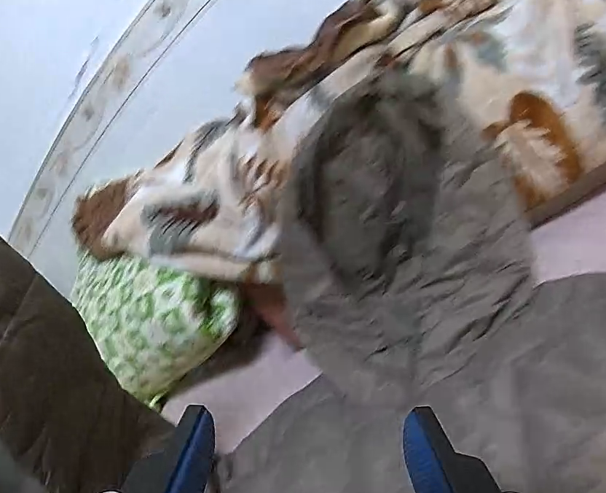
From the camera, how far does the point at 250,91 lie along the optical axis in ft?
2.271

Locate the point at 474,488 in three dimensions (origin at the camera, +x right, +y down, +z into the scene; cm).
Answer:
(3.8, 5.2, 8.2)

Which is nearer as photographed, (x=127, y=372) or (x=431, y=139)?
(x=431, y=139)

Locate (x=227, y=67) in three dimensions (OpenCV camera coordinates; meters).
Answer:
(-0.139, -0.337, 0.781)

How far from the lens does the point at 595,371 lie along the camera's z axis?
241 mm

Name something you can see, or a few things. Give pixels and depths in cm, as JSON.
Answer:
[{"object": "green pillow", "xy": [154, 320], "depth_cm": 61.5}, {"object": "patterned blanket", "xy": [570, 7], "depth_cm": 36.3}]

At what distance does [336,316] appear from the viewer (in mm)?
454

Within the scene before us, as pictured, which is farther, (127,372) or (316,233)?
(127,372)

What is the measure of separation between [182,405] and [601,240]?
69.0 centimetres

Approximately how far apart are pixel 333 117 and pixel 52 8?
76.8cm

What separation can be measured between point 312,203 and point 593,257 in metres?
0.283

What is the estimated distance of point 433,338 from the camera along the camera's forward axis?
0.376 metres

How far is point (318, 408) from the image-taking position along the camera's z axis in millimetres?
442

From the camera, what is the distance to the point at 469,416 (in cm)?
30.6

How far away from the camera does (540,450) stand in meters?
0.238

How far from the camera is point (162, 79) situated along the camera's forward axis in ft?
2.673

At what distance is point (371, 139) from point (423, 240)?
0.122 meters

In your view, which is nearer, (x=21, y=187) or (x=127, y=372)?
(x=127, y=372)
